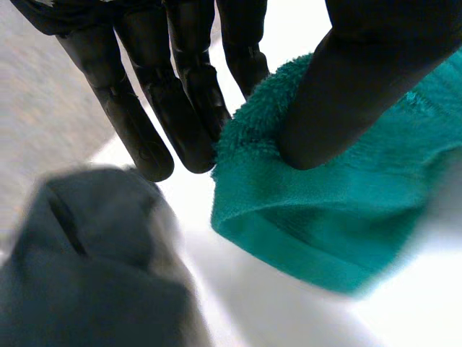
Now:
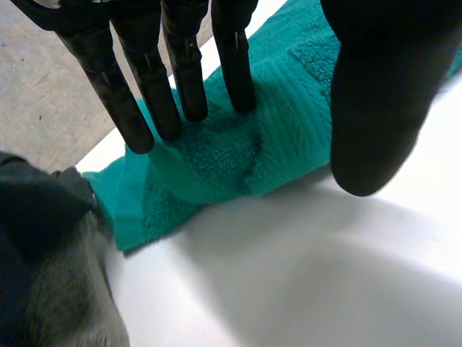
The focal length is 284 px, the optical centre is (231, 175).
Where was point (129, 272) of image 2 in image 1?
[196, 249]
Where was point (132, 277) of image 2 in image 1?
[198, 252]
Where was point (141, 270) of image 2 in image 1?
[204, 249]
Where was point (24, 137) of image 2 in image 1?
[82, 122]
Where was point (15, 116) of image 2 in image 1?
[76, 105]
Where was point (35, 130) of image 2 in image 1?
[90, 116]
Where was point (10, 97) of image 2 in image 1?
[73, 89]
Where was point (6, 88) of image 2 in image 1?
[70, 81]
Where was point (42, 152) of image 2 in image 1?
[95, 134]
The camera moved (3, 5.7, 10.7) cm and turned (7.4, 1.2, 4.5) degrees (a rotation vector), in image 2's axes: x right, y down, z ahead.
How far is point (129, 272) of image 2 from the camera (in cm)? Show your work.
Match in image 1: (196, 249)
Lens distortion: small
Without the rotation = (196, 249) rotated by (-7.4, -1.2, -4.5) degrees = (196, 293)
Disparity in x = 196 - 129 = 67 px
Pixels from centre = 196 - 231 = -35 px
Depth = (focal length * move right - pixels from centre * move ahead) / disparity = (284 * 3 - (-35) * 10.7) / 67 = (852 - (-374.5)) / 67 = 1226.5 / 67 = 18.3 cm
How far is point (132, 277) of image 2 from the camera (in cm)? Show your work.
Match in image 1: (198, 252)
Lens distortion: small
Without the rotation = (198, 252) rotated by (-7.4, -1.2, -4.5) degrees = (198, 296)
Disparity in x = 198 - 132 = 66 px
Pixels from centre = 198 - 231 = -33 px
Depth = (focal length * move right - pixels from centre * move ahead) / disparity = (284 * 3 - (-33) * 10.7) / 66 = (852 - (-353.1)) / 66 = 1205.1 / 66 = 18.3 cm
